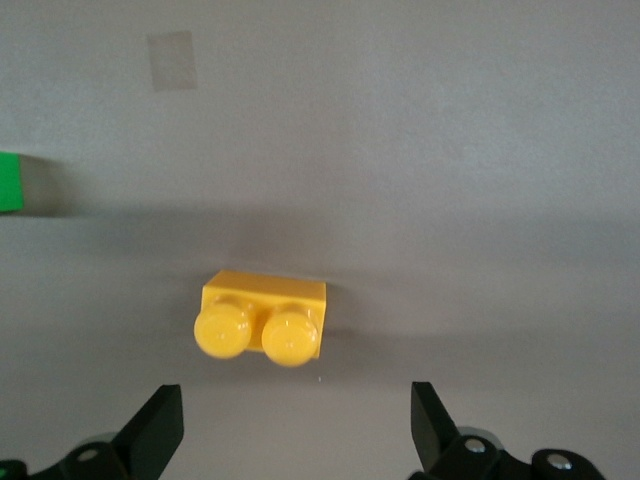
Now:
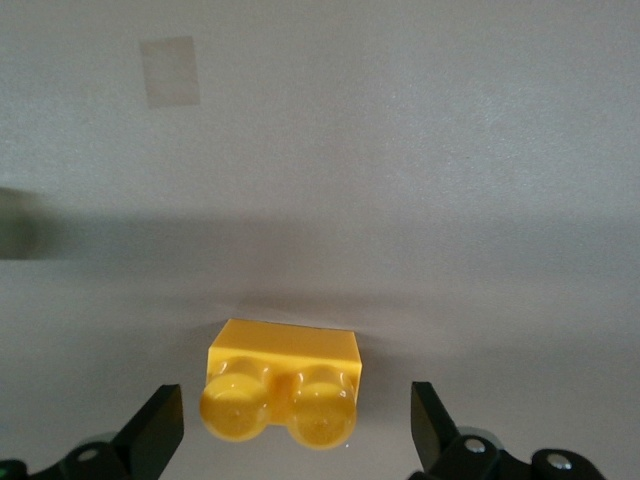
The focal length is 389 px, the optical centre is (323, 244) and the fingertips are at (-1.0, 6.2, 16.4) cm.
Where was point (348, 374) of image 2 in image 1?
[314, 310]
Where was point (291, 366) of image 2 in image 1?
[268, 302]
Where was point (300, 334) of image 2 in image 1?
[279, 281]
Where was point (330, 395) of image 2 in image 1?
[298, 323]
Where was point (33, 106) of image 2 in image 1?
[58, 88]
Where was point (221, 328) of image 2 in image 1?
[214, 275]
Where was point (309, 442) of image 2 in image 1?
[280, 358]
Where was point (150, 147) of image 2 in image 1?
[156, 124]
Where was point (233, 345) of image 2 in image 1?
[223, 286]
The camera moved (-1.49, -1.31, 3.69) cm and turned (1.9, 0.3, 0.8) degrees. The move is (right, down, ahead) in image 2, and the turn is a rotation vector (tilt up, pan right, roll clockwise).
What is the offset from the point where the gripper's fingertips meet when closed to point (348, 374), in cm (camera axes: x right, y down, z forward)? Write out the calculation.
Match in image 1: (314, 310)
Lens distortion: small
With the camera's turn undone = (314, 310) rotated by (-1.9, -0.3, -0.8) degrees = (313, 323)
Shift in y = 323 − 374 = -51 px
Pixels from centre = 323 − 244 = 79 px
Depth = (focal length × move down − pixels from centre × move ahead) ÷ shift = (389 × (-1.31) − 79 × 3.69) ÷ (-51) = (-509.59 − 291.51) ÷ (-51) = -801.1 ÷ (-51) = 15.7 cm
Right of the camera = (x − centre x) × depth ÷ focal length = (348 − 323) × 15.7 ÷ 389 = 1.0 cm
Down from the camera = (y − centre y) × depth ÷ focal length = (374 − 244) × 15.7 ÷ 389 = 5.2 cm
From the fingertips = (right, down, depth) − fingertips = (1.0, 5.2, 15.7) − (-1.0, 6.2, 16.4) = (2.0, -1.0, -0.7) cm
Is that point where the fingertips would close? maybe
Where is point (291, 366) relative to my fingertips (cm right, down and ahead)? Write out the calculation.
Match in image 1: (268, 302)
Lens distortion: small
With the camera's turn undone = (268, 302) rotated by (-1.9, -0.3, -0.8) degrees = (267, 316)
Shift in y = 316 − 366 = -50 px
Pixels from centre = 316 − 244 = 72 px
Depth = (focal length × move down − pixels from centre × move ahead) ÷ shift = (389 × (-1.31) − 72 × 3.69) ÷ (-50) = (-509.59 − 265.68) ÷ (-50) = -775.27 ÷ (-50) = 15.5 cm
Right of the camera = (x − centre x) × depth ÷ focal length = (291 − 323) × 15.5 ÷ 389 = -1.3 cm
Down from the camera = (y − centre y) × depth ÷ focal length = (366 − 244) × 15.5 ÷ 389 = 4.9 cm
From the fingertips = (right, down, depth) − fingertips = (-1.3, 4.9, 15.5) − (-1.0, 6.2, 16.4) = (-0.3, -1.3, -0.9) cm
Is that point where the fingertips would close? maybe
